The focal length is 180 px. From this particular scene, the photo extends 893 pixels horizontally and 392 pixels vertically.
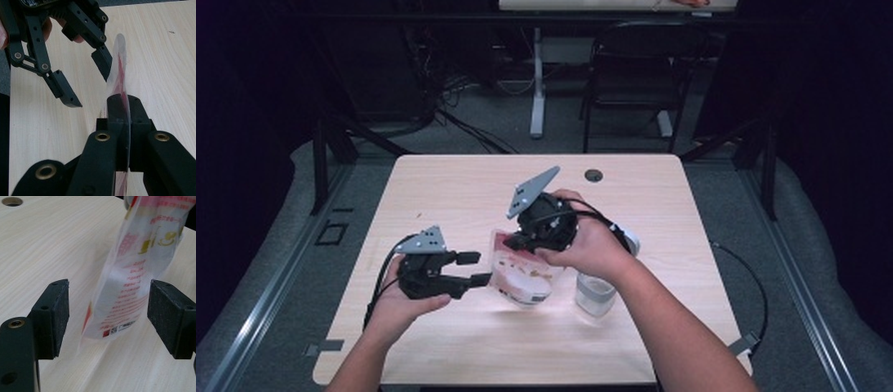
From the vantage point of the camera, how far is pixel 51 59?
38.7cm

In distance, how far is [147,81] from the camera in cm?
36.8

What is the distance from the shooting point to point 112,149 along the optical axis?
0.207ft

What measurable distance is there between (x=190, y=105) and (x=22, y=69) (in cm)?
34.9

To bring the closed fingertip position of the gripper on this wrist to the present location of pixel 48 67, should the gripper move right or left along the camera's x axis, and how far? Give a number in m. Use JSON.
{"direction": "left", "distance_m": 0.059}

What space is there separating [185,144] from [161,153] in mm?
297

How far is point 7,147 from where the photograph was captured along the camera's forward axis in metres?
0.38

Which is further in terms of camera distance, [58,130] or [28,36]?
[58,130]

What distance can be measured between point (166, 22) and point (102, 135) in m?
0.46

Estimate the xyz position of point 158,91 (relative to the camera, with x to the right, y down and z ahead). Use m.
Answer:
(0.124, -0.014, 0.358)

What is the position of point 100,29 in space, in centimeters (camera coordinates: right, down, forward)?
(0.3, -7.8, 20.2)

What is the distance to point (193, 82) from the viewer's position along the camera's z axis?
14.54 inches

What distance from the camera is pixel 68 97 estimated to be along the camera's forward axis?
16.9 centimetres

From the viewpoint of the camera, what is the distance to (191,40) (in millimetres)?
417

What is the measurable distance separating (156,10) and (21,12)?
1.325 ft

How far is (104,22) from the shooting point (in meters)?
0.19

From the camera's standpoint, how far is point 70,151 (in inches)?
12.10

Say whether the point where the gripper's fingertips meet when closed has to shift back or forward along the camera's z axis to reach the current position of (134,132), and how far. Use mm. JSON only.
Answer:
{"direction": "back", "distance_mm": 35}

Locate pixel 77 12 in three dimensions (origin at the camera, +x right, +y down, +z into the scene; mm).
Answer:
(-20, -84, 175)

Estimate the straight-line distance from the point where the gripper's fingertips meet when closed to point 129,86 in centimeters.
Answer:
25.8

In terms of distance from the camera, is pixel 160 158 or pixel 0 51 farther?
pixel 0 51

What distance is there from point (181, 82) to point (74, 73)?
0.23 metres

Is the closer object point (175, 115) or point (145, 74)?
point (175, 115)

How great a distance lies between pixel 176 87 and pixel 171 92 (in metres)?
0.02

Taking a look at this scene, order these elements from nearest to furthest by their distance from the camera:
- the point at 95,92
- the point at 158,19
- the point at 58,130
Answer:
1. the point at 58,130
2. the point at 95,92
3. the point at 158,19

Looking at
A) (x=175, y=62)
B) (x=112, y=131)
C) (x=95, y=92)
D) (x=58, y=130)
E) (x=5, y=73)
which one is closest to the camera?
(x=112, y=131)

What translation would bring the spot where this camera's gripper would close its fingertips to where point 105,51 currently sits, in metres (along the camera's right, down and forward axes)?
(-0.006, -0.058, 0.087)
